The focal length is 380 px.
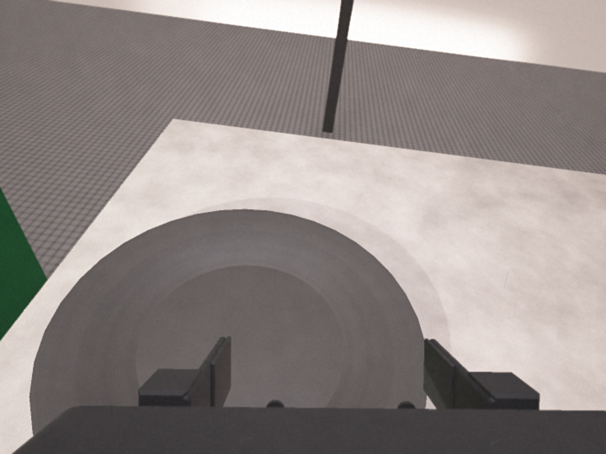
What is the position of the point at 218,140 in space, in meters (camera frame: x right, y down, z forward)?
(-0.115, -0.118, 0.522)

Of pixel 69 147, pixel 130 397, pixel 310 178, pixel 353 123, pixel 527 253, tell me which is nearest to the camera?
pixel 130 397

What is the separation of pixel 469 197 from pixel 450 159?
0.298 feet

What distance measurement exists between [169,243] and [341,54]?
2159 millimetres

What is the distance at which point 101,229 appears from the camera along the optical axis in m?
0.371

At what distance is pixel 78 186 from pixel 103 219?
173.8 cm

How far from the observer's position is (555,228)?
447mm

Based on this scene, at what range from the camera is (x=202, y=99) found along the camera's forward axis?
107.75 inches

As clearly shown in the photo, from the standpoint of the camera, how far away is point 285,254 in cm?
35.8

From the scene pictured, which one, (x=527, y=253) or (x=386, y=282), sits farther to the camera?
(x=527, y=253)

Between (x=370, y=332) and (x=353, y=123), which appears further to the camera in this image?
(x=353, y=123)

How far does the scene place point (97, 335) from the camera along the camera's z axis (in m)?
0.273

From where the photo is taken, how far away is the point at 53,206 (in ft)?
5.696

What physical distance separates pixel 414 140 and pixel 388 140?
0.617 feet

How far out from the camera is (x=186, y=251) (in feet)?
1.130

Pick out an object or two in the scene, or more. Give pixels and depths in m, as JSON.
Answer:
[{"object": "plate", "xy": [246, 289], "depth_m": 0.329}]

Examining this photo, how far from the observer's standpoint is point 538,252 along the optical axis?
411 millimetres

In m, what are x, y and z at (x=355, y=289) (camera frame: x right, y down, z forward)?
(0.045, 0.054, 0.330)
